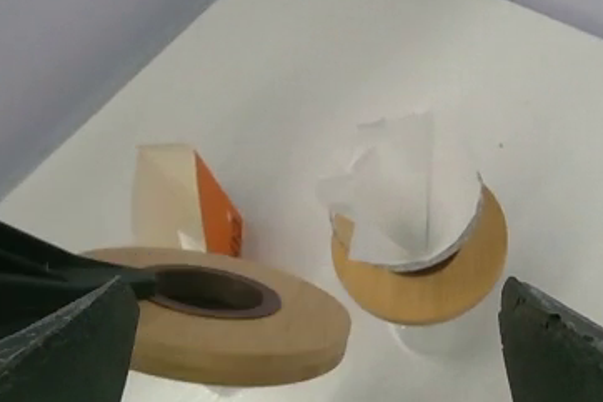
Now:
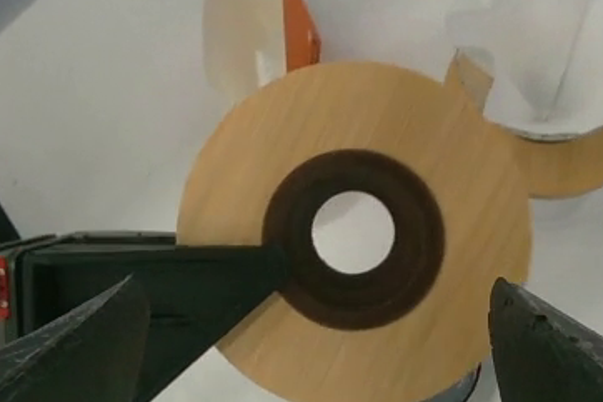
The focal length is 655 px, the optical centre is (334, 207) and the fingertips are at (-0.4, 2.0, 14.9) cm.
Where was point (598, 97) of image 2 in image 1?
[449, 231]
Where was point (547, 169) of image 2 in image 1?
[422, 298]
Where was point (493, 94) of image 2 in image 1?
[357, 237]
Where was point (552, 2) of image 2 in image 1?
[402, 164]
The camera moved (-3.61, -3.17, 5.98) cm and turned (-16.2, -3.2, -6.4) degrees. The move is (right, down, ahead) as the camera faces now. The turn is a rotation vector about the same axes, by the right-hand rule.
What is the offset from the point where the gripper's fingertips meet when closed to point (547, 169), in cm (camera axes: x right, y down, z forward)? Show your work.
Same point in image 1: (422, 298)
Lens distortion: small
With the camera's turn undone = (422, 298) rotated by (16.2, 3.2, 6.4) degrees = (459, 123)
Disparity in x = 459 − 547 = -88 px
Pixels from centre = 459 − 334 = 125 px
Depth = (focal length × move right − pixels from centre × move ahead) / disparity = (655 × (-3.61) − 125 × 5.98) / (-88) = (-2364.55 − 747.5) / (-88) = -3112.05 / (-88) = 35.4 cm
Right of the camera = (x − centre x) × depth / focal length = (547 − 334) × 35.4 / 655 = 11.5 cm
Down from the camera = (y − centre y) × depth / focal length = (169 − 207) × 35.4 / 655 = -2.1 cm
From the fingertips = (right, down, depth) − fingertips = (11.5, -2.1, 35.4) − (-0.4, 2.0, 14.9) = (11.9, -4.1, 20.5) cm
Between the fingers? no
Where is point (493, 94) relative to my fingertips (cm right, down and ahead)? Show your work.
Same point in image 1: (357, 237)
Lens distortion: small
With the camera's turn undone = (357, 237) rotated by (16.2, 3.2, 6.4) degrees = (402, 54)
Disparity in x = 402 − 493 = -91 px
Pixels from centre = 402 − 334 = 68 px
Depth = (focal length × move right − pixels from centre × move ahead) / disparity = (655 × (-3.61) − 68 × 5.98) / (-91) = (-2364.55 − 406.64) / (-91) = -2771.19 / (-91) = 30.5 cm
Right of the camera = (x − centre x) × depth / focal length = (493 − 334) × 30.5 / 655 = 7.4 cm
Down from the camera = (y − centre y) × depth / focal length = (94 − 207) × 30.5 / 655 = -5.3 cm
From the fingertips = (right, down, depth) − fingertips = (7.4, -5.3, 30.5) − (-0.4, 2.0, 14.9) = (7.8, -7.3, 15.6) cm
Between the fingers? no
